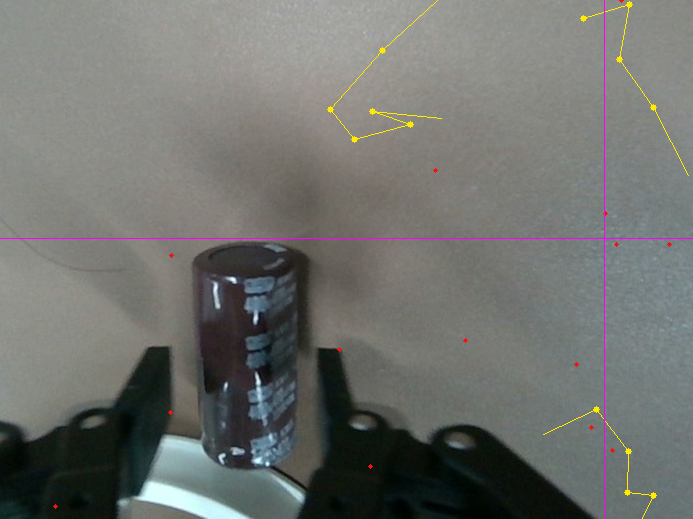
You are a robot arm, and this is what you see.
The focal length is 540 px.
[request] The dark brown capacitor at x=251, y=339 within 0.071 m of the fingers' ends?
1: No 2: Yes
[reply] 2: Yes
